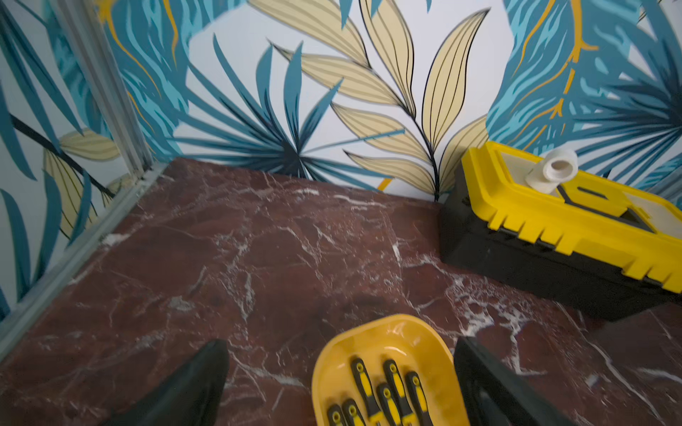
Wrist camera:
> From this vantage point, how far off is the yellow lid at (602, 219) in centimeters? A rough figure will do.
roughly 33 cm
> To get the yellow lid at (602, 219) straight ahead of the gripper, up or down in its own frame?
down
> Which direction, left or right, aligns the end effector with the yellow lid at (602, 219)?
right
